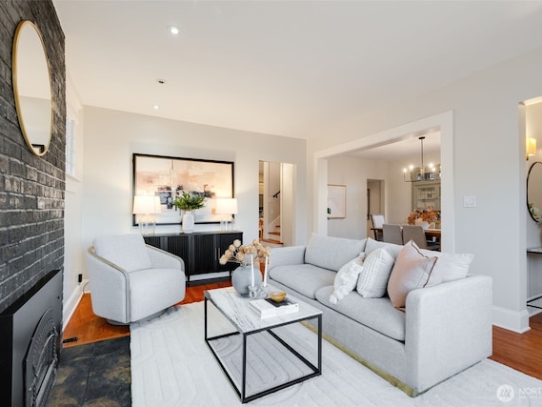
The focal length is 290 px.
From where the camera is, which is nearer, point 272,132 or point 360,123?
point 360,123

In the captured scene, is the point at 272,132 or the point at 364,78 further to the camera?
the point at 272,132

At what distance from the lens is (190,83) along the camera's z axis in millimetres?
3236

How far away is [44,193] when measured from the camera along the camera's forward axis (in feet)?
6.18

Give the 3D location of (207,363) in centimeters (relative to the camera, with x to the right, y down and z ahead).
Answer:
(-45, 114, 208)

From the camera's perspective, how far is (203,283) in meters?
4.42

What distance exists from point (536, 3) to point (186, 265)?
4.42 m

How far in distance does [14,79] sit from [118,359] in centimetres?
190

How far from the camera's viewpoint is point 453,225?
3066 millimetres

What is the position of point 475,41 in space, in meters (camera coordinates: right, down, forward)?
(1.71, -1.35, 2.38)

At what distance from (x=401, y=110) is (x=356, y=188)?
14.2 feet

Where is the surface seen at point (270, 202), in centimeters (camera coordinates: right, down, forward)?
(-2, -3, 849)

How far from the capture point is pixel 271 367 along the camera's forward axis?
202cm

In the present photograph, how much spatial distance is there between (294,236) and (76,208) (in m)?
3.53

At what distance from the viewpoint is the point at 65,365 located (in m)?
2.12

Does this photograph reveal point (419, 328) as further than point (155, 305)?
No

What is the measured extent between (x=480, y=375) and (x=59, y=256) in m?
3.11

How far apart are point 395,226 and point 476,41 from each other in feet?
10.5

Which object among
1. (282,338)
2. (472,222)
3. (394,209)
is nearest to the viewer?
(282,338)

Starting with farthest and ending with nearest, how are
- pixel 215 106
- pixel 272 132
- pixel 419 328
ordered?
pixel 272 132, pixel 215 106, pixel 419 328

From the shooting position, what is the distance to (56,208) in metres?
2.20

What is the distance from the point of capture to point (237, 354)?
87.1 inches

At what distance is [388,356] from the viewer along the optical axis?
1.81m
